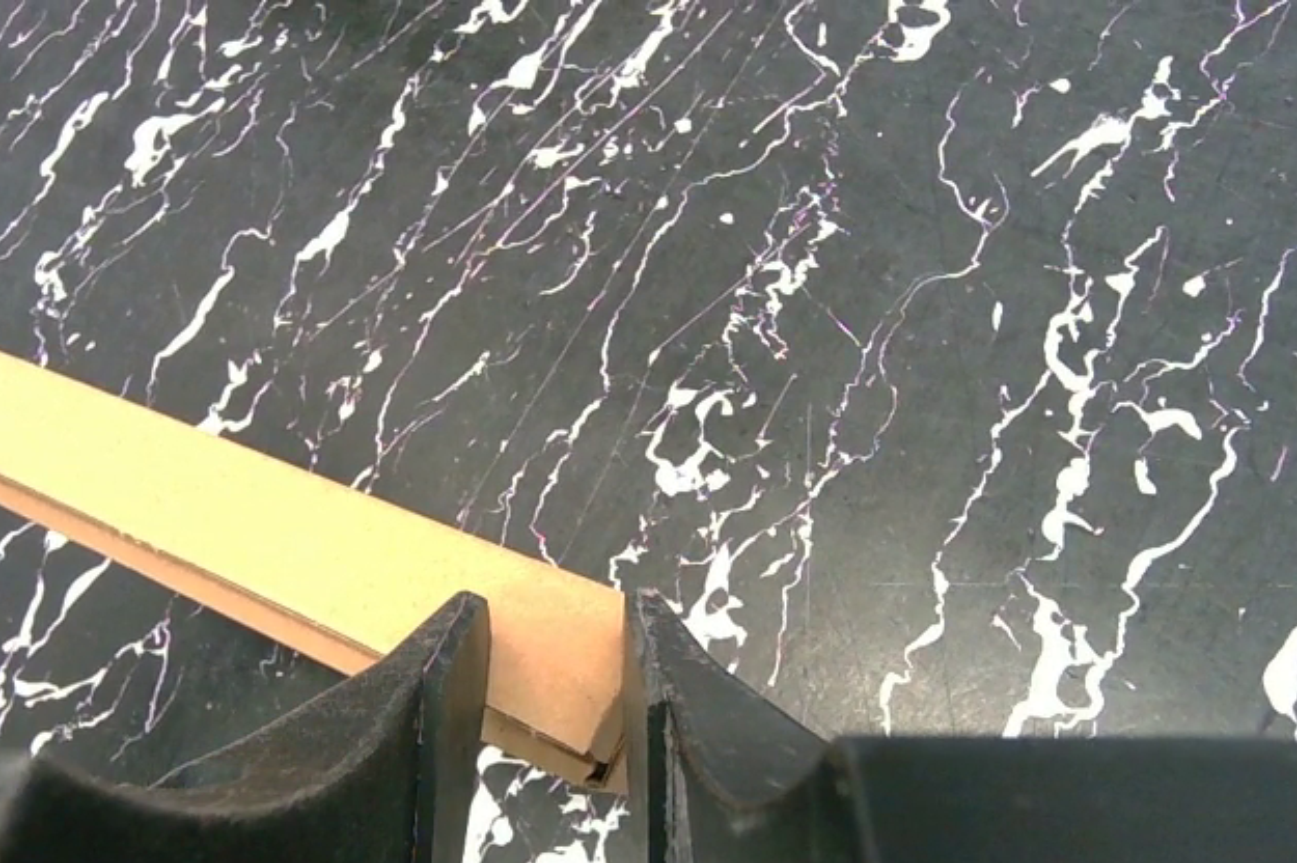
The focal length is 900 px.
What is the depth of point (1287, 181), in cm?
28.7
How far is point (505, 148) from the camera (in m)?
0.372
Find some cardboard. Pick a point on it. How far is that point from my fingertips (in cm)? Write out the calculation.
Where the fingertips would meet: at (549, 614), depth ≈ 14.9 cm
Cardboard: at (328, 569), depth ≈ 16.4 cm
Forward = object depth − fingertip depth = 16.4 − 14.9 = 1.5 cm
Right of the fingertips ≈ -4.1 cm
Down from the fingertips ≈ -0.6 cm
Distance = √(forward² + right² + down²) = √(1.5² + (-4.1)² + (-0.6)²) = 4.4 cm
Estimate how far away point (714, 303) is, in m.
0.325
